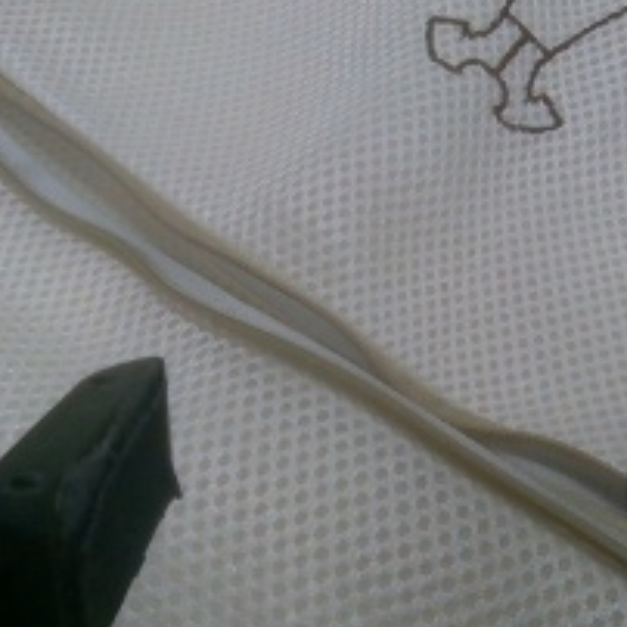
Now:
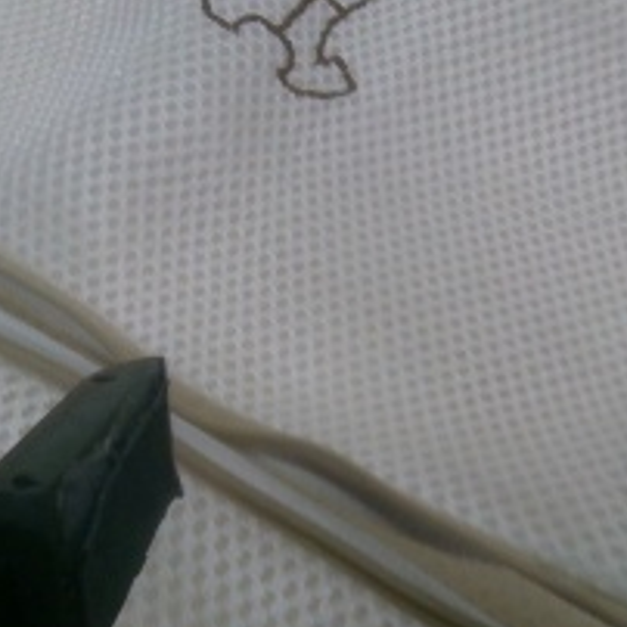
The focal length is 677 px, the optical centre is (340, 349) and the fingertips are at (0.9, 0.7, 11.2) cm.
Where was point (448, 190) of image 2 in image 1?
out of view
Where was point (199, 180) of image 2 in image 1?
[428, 206]
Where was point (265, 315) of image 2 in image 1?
[490, 327]
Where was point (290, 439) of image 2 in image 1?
[529, 437]
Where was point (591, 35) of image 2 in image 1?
out of view
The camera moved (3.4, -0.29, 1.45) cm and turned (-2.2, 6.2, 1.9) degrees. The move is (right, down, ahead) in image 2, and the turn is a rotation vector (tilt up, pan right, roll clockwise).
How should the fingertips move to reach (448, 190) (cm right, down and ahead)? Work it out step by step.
In image 1: out of view, so can't triangulate
Depth by eye ≈ 18.6 cm
Right of the camera = (x - centre x) · depth / focal length = (448 - 340) · 18.6 / 677 = 3.0 cm
Down from the camera = (y - centre y) · depth / focal length = (190 - 349) · 18.6 / 677 = -4.4 cm
Offset = (right, down, depth) - fingertips = (3.0, -4.4, 18.6) - (0.9, 0.7, 11.2) = (2.1, -5.1, 7.4) cm
Would closing now pinch that exact spot? no
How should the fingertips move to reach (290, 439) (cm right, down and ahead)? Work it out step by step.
In image 1: (529, 437)
Lens distortion: small
Corrected for the turn = (529, 437) rotated by (2.2, -6.2, -1.9) degrees = (454, 404)
Shift in x = 454 - 290 = 164 px
Pixels from centre = 454 - 340 = 114 px
Depth = (focal length · move right - pixels from centre · move ahead) / shift = (677 · 3.4 - 114 · 1.45) / 164 = (2301.8 - 165.3) / 164 = 2136.5 / 164 = 13.0 cm
Right of the camera = (x - centre x) · depth / focal length = (290 - 340) · 13.0 / 677 = -1.0 cm
Down from the camera = (y - centre y) · depth / focal length = (439 - 349) · 13.0 / 677 = 1.7 cm
Offset = (right, down, depth) - fingertips = (-1.0, 1.7, 13.0) - (0.9, 0.7, 11.2) = (-1.9, 1.0, 1.8) cm
Would closing now pinch that exact spot? maybe
